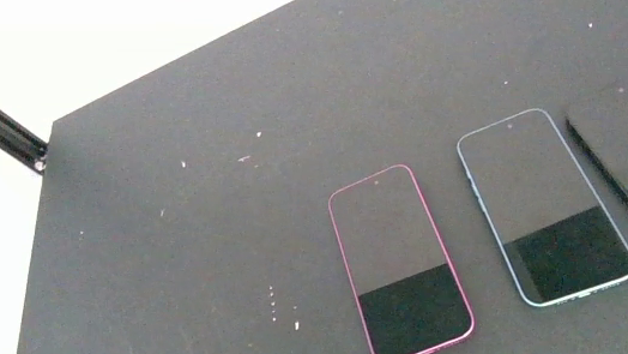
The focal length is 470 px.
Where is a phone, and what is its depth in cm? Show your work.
Pixel: (565, 250)
Edges: (492, 231), (591, 186)
Size in pixels = √((591 - 492)² + (231 - 186)²) = 109 px
Actual size ≈ 7.1 cm
Depth = focal length · actual size / size in pixels = 470 · 7.1 / 109 = 30.6 cm
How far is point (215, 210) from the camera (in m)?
0.43
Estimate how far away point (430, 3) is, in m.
0.46
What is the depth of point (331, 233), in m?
0.38
